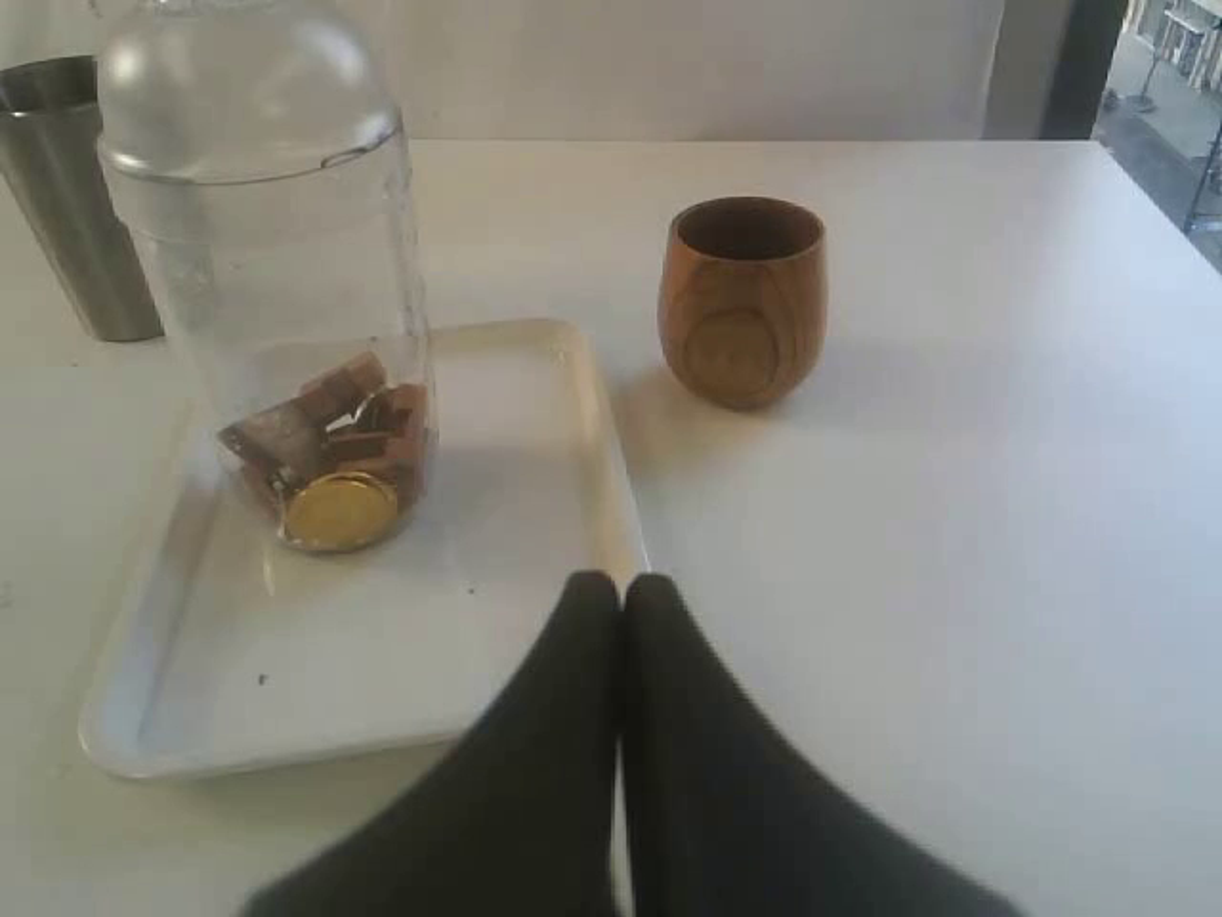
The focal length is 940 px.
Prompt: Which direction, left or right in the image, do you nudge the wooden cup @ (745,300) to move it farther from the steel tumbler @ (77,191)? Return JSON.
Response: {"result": "right"}

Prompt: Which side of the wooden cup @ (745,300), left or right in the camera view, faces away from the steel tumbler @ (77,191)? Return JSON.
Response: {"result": "right"}

